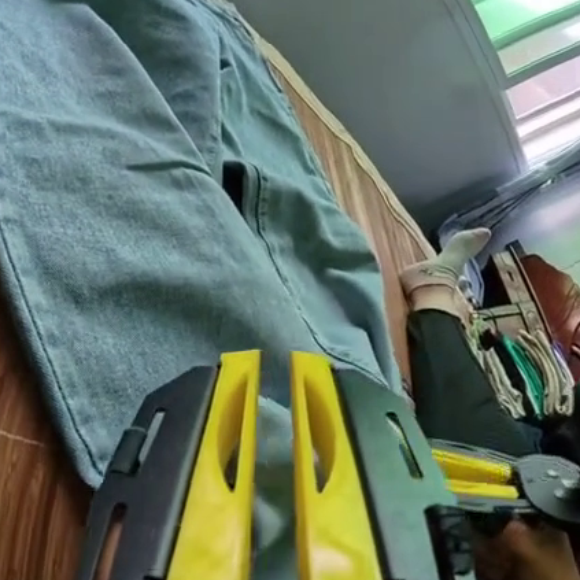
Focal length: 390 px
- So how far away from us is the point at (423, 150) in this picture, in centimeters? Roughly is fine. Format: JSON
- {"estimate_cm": 196}
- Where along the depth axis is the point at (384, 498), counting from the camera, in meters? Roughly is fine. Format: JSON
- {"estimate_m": 0.07}
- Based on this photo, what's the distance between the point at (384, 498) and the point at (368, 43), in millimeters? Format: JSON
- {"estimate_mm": 1882}
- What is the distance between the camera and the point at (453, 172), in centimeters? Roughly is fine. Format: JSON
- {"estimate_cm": 209}
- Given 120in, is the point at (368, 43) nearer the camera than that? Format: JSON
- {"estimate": true}
